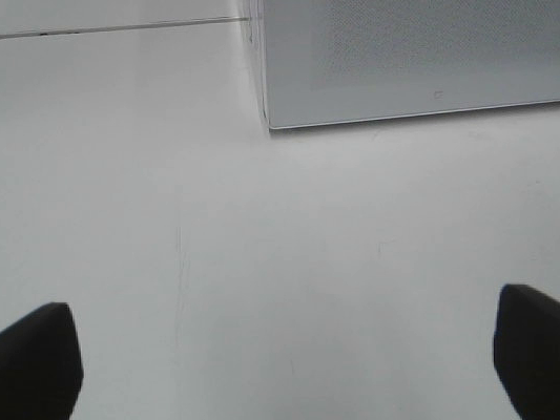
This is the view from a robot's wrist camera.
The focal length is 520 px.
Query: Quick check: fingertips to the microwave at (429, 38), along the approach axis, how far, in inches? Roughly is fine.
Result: 15 in.
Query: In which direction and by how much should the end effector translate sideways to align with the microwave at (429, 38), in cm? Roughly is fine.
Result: 13 cm to the right.
